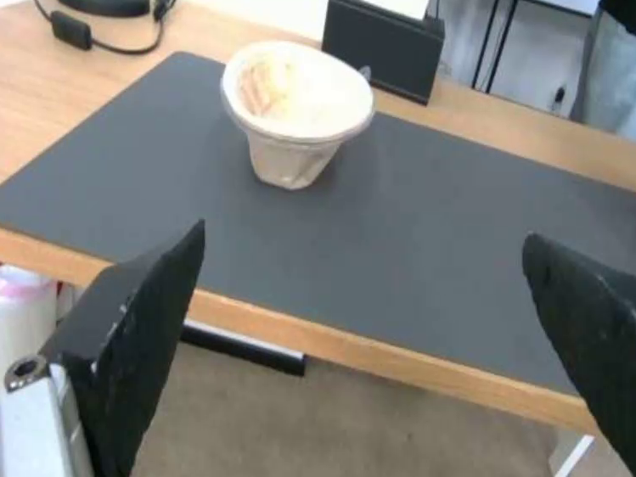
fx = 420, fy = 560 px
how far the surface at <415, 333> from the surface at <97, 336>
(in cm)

27

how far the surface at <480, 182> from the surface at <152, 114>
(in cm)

40

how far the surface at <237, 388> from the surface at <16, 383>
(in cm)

122

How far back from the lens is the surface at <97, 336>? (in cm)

8

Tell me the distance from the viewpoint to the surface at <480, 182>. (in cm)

53

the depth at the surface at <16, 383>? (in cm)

7

